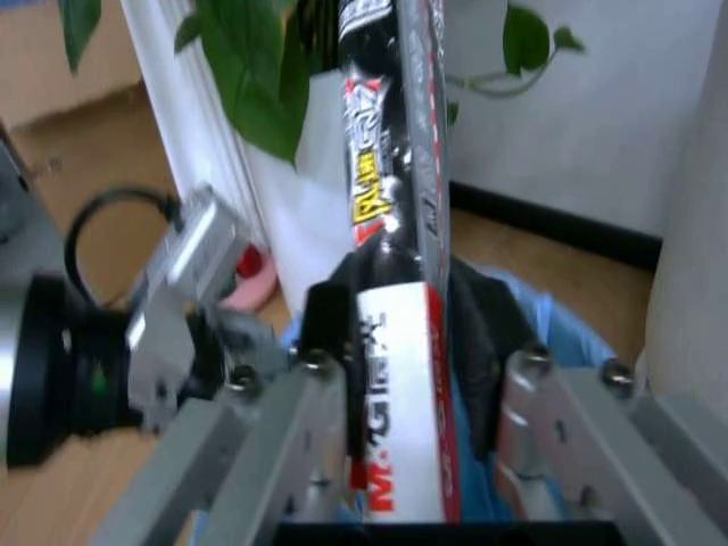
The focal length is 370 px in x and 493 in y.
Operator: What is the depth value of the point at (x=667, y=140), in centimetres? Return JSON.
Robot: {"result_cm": 65.9}
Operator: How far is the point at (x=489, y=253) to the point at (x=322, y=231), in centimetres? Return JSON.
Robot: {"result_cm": 46.4}
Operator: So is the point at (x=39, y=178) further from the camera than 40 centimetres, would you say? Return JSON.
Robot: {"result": true}
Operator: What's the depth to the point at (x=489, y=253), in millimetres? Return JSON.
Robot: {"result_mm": 900}
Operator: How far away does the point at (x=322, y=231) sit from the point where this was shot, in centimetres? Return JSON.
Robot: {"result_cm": 64.1}
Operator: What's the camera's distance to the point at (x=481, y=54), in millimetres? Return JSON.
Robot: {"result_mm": 844}
